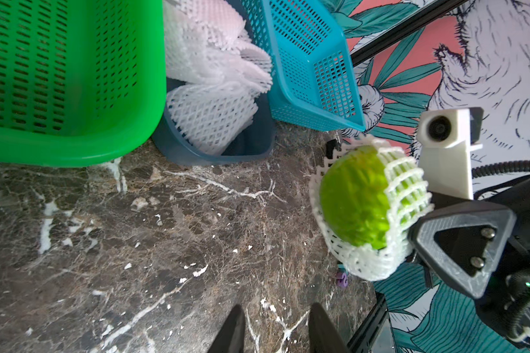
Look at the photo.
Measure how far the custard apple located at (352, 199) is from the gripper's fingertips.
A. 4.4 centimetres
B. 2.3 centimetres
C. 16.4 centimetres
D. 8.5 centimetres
D

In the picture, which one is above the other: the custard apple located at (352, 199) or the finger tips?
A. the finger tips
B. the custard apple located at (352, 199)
B

